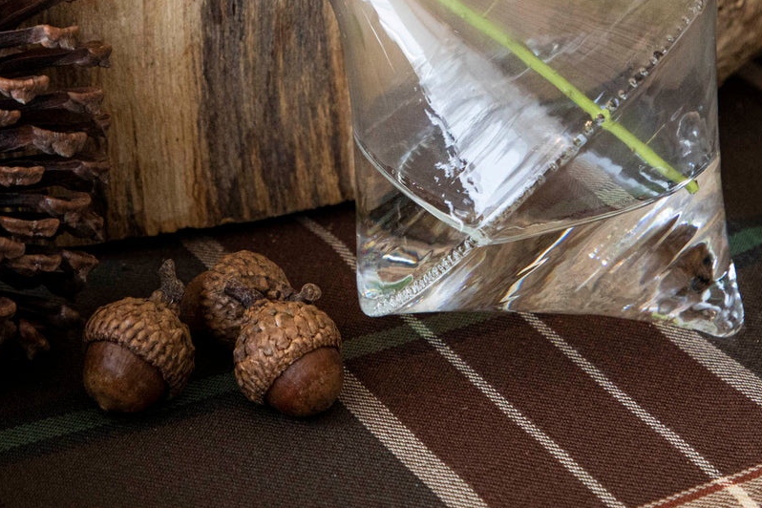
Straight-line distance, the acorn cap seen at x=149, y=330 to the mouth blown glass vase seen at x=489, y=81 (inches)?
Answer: 3.2 in
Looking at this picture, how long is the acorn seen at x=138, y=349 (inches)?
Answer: 1.2 in
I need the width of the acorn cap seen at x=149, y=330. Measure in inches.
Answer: 0.8 in
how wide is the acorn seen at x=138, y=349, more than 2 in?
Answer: No
